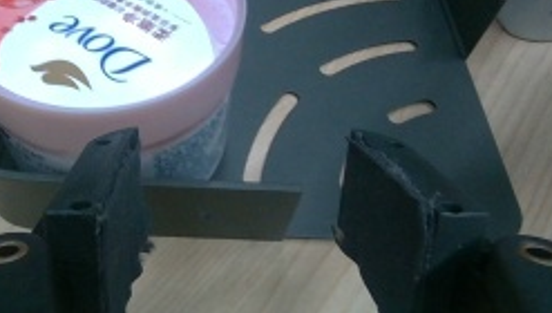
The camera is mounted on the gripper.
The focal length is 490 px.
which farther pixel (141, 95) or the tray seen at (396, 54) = tray seen at (396, 54)
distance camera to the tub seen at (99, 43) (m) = 0.14
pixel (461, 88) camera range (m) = 0.26
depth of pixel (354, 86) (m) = 0.25
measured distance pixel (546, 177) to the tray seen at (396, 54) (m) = 0.09
